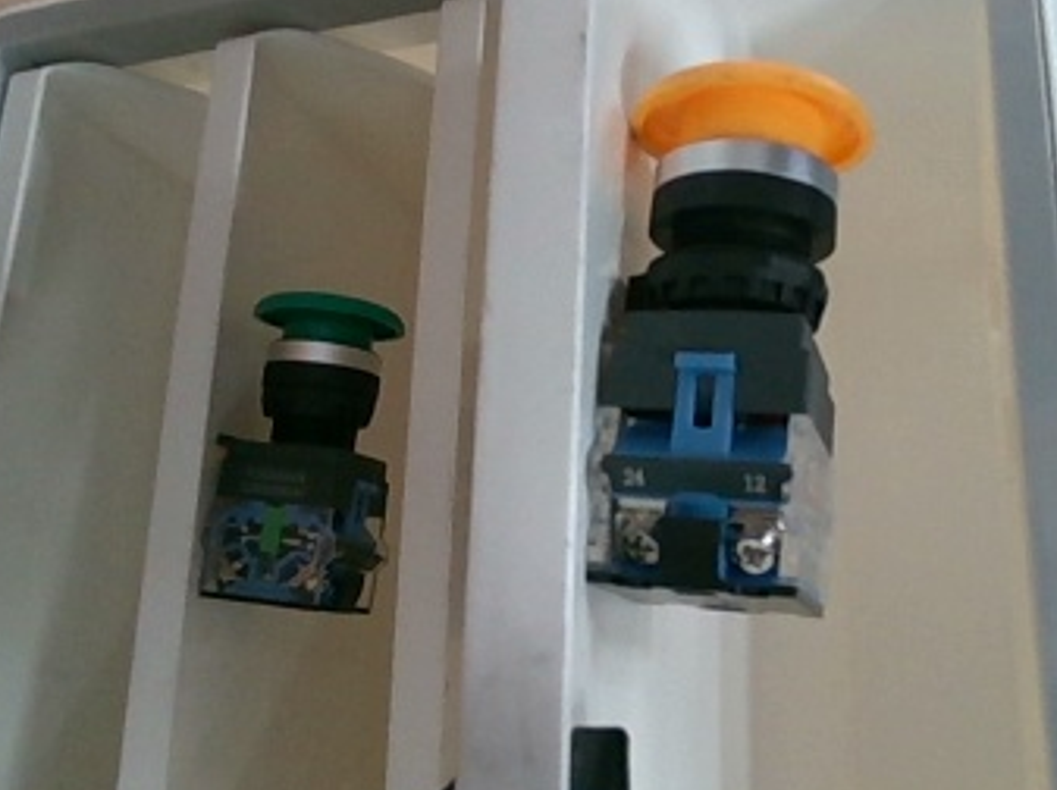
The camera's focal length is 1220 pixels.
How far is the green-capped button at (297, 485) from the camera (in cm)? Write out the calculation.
Real size ≈ 7.7 cm
Opposite edges: (288, 605), (314, 293)
Size in the image = sqrt((314 - 288)^2 + (605 - 293)^2) = 313 px
Distance from the camera = focal length * real size / size in the image = 1220 * 7.7 / 313 = 30.0 cm
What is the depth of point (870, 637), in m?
0.268
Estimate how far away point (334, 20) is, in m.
0.326
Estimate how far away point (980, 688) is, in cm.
25.4
